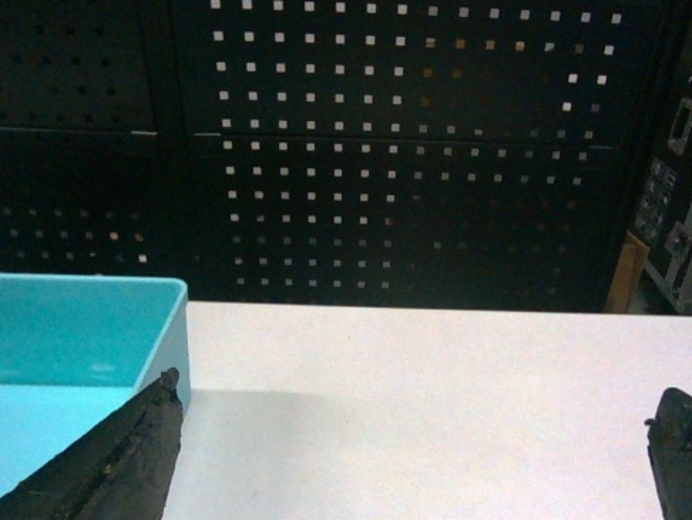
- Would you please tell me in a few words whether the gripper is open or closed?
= The gripper is open.
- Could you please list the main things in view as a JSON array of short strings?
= ["turquoise tub", "pale tabletop", "black perforated panel", "two dark gripper fingers", "brown wooden piece"]
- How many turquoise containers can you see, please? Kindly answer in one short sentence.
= There is one turquoise container.
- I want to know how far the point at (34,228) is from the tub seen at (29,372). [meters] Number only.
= 0.485
